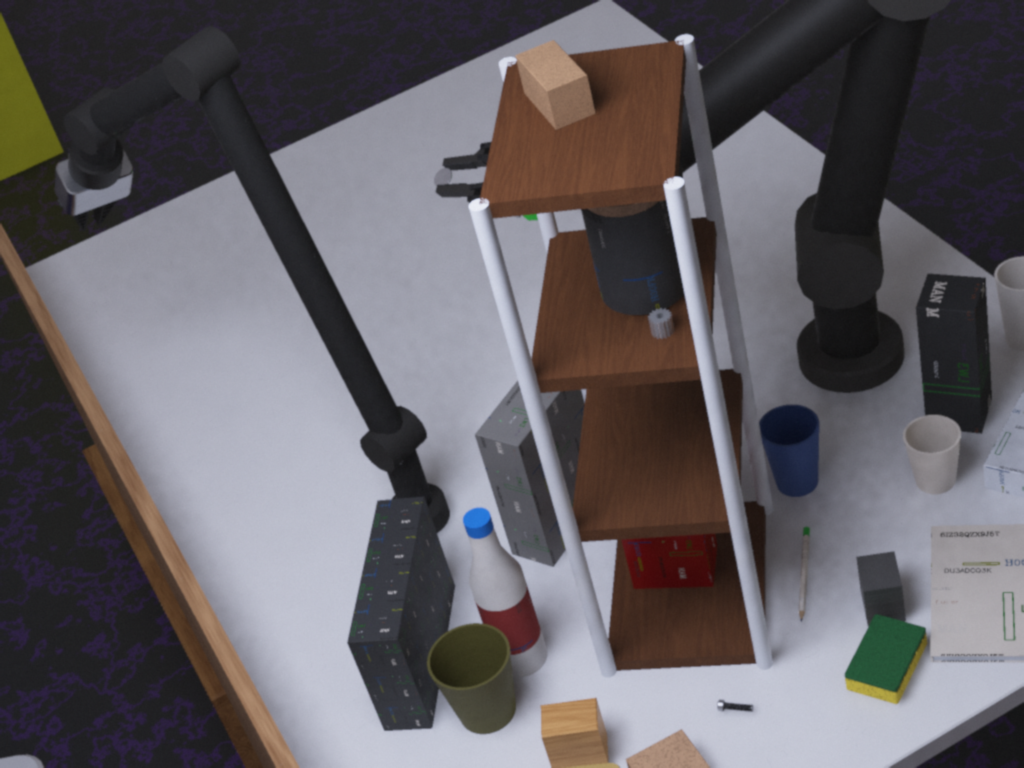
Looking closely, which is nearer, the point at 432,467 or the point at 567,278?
the point at 567,278

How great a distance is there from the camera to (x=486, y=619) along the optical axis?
1.978 m

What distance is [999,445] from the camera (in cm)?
208.7

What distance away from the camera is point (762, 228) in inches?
100.27

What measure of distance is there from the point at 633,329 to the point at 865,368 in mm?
582

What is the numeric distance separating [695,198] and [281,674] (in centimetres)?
96.6

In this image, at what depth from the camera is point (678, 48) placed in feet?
5.620

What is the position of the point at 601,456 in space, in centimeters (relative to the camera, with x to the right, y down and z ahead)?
(9.6, 7.8, 193.8)

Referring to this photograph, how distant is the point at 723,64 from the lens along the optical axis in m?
1.946

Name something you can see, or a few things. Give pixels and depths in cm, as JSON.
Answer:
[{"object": "box", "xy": [555, 84], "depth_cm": 162.9}, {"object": "block", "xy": [574, 733], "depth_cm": 187.8}]

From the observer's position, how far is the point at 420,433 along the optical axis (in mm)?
2154

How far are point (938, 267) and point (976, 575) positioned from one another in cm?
55.7

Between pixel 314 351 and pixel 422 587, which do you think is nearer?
pixel 422 587

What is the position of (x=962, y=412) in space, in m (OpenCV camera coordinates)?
(0.536, 0.034, 2.147)

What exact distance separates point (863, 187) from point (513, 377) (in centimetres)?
57.2

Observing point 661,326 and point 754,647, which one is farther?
point 754,647

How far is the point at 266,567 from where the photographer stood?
2252mm

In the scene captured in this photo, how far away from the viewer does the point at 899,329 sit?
7.476 ft
